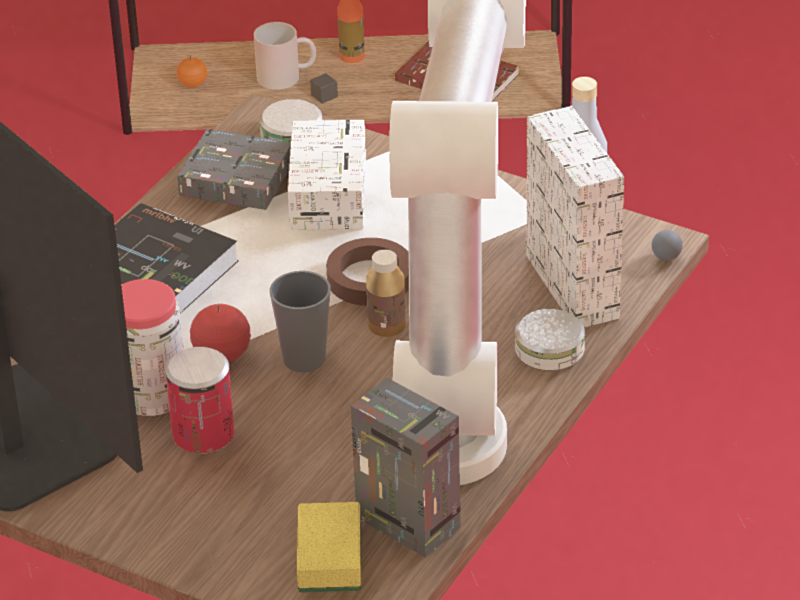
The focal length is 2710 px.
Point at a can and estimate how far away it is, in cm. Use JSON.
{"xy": [200, 400], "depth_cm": 314.7}
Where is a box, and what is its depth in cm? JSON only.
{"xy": [574, 216], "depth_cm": 326.4}
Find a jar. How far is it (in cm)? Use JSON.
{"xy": [151, 341], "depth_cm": 318.0}
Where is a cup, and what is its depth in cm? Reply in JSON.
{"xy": [301, 318], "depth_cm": 325.0}
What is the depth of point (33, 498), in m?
3.141
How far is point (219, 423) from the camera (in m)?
3.180
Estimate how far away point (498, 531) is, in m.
4.396
